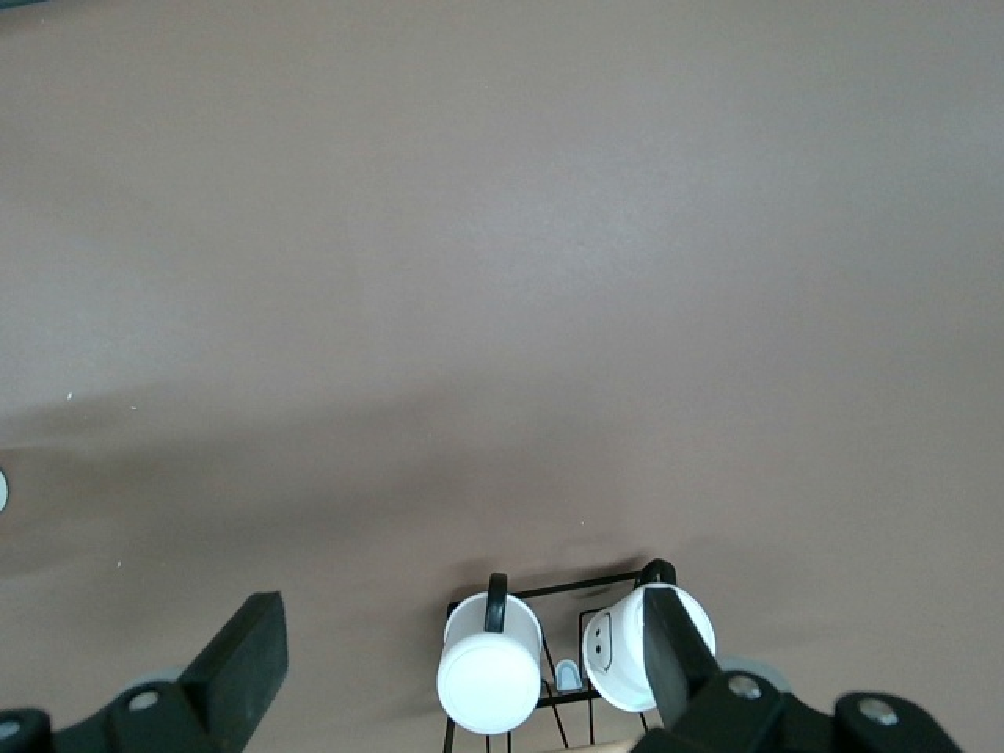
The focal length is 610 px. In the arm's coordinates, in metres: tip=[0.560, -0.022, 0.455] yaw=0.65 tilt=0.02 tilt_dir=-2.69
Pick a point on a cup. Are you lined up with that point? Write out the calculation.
Cup: at (490, 665)
Spot straight below the gripper: (498, 387)
Offset right in the picture ≈ -0.008 m
Offset up in the picture ≈ -0.217 m
Picture right, in the arm's axes = (cos(yaw), sin(yaw)) = (cos(0.65), sin(0.65)) = (0.796, 0.605)
Picture up, in the arm's axes = (-sin(yaw), cos(yaw)) = (-0.605, 0.796)
Move = offset right · picture right + offset up · picture up = -0.008 · (0.796, 0.605) + (-0.217) · (-0.605, 0.796) = (0.125, -0.178) m
New position = tip + move = (0.560, -0.022) + (0.125, -0.178) = (0.685, -0.200) m
Length of the move = √(0.125² + (-0.178)²) = 0.218 m
Lined up (within 0.02 m)? 0.218 ≥ 0.02, so no
